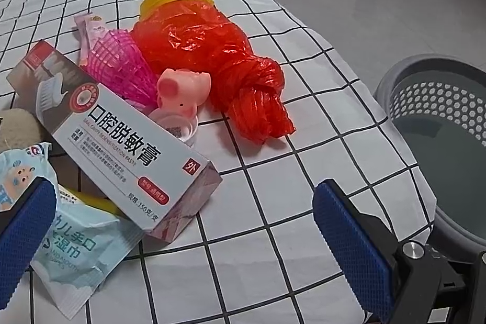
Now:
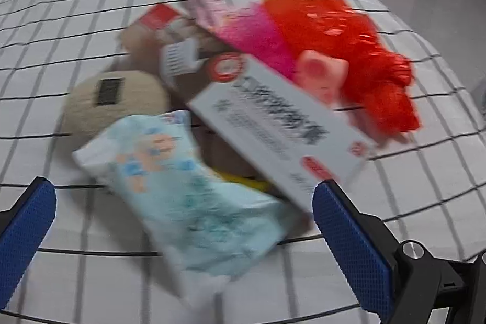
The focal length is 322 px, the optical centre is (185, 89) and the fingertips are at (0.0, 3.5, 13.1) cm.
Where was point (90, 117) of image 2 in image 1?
out of view
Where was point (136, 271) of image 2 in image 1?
[23, 284]
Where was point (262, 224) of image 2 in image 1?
[110, 240]
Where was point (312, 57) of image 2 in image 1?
[164, 77]
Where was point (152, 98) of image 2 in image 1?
[24, 133]
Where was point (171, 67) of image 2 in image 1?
[41, 103]
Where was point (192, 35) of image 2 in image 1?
[60, 70]
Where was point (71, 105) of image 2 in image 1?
out of view
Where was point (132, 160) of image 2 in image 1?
[1, 190]
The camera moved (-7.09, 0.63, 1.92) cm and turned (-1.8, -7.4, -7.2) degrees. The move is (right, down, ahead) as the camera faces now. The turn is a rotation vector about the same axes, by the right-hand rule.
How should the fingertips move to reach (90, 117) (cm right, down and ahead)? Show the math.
In image 1: out of view, so can't triangulate
Depth by eye ≈ 19.8 cm
Right of the camera ≈ -6.0 cm
Down from the camera ≈ 1.8 cm
Offset = (right, down, depth) - fingertips = (-6.0, 1.8, 19.8) - (0.0, 3.5, 13.1) = (-6.0, -1.7, 6.7) cm
Between the fingers? no
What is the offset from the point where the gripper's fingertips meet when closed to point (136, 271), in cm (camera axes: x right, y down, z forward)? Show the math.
In image 1: (23, 284)
Lens distortion: too large to triangulate
Depth by eye ≈ 16.0 cm
Right of the camera ≈ -2.7 cm
Down from the camera ≈ 10.3 cm
Offset = (right, down, depth) - fingertips = (-2.7, 10.3, 16.0) - (0.0, 3.5, 13.1) = (-2.7, 6.8, 2.9) cm
Between the fingers? no
